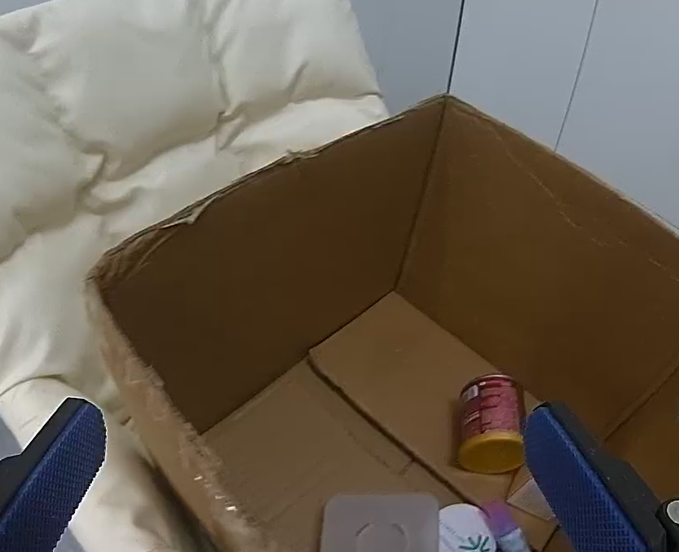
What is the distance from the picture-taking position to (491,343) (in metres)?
0.451

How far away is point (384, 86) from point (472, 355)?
3.576 feet

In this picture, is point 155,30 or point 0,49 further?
point 155,30

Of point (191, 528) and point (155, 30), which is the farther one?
point (155, 30)

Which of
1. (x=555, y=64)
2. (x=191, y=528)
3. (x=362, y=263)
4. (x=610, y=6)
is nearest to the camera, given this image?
(x=191, y=528)

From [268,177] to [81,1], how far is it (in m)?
0.261

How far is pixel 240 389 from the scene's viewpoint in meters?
0.381

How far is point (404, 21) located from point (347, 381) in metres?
1.169

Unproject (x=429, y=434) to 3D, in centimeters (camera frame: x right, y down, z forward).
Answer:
(7.5, 13.2, 39.9)

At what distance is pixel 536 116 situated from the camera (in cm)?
142.5

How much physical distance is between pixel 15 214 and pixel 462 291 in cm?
37.8

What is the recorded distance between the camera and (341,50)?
48.2 cm

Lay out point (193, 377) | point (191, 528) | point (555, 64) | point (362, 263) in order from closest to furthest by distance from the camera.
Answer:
point (191, 528)
point (193, 377)
point (362, 263)
point (555, 64)

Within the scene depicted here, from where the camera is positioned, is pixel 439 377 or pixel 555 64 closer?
pixel 439 377

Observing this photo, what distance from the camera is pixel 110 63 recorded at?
0.357 metres

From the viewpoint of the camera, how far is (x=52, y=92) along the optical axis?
332mm

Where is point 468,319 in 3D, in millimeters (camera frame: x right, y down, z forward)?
(121, 41, 459)

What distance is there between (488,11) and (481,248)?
50.14 inches

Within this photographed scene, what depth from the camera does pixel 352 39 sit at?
1.616 feet

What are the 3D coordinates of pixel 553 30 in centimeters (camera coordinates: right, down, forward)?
(63.2, -70.2, 123.0)

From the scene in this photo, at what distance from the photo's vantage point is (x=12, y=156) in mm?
297

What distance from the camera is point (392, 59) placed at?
4.331ft

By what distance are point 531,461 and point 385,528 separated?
24.5 centimetres
